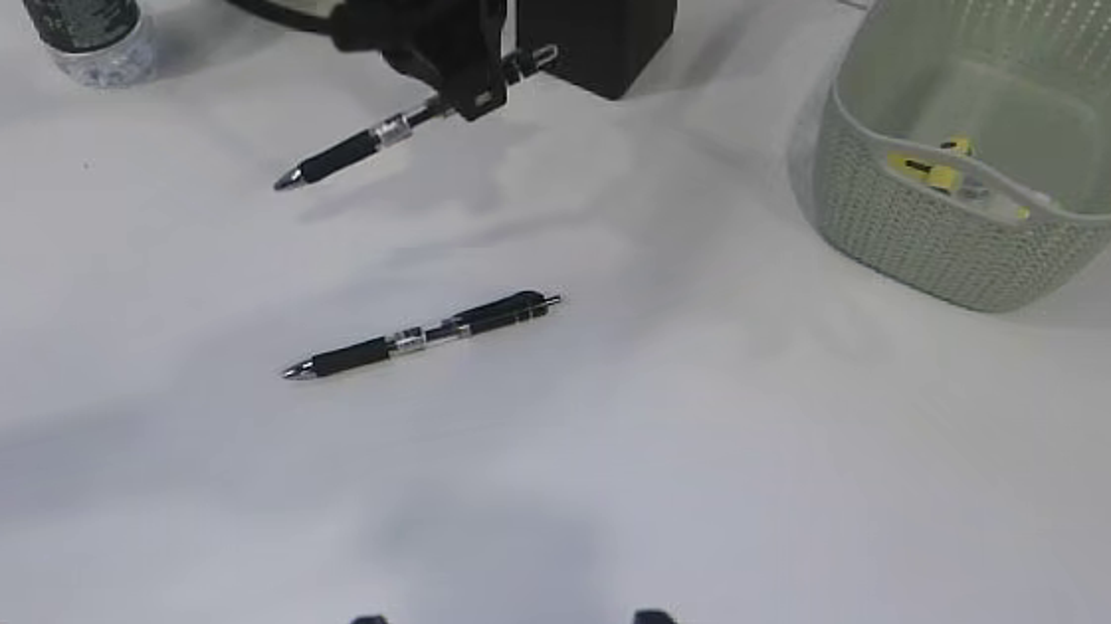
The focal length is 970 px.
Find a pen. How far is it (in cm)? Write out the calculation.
Location: (527, 306)
Opposite edges: (288, 378), (557, 296)
Size in the image = sqrt((557 - 288)^2 + (378 - 296)^2) = 281 px
Real size: about 14.5 cm
Distance from the camera = focal length * real size / size in the image = 970 * 14.5 / 281 = 50.1 cm
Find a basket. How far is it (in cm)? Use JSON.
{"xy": [1014, 139], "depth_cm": 55.9}
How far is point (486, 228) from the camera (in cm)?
54.0
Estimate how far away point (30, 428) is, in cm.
48.5
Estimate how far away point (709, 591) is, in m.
0.43
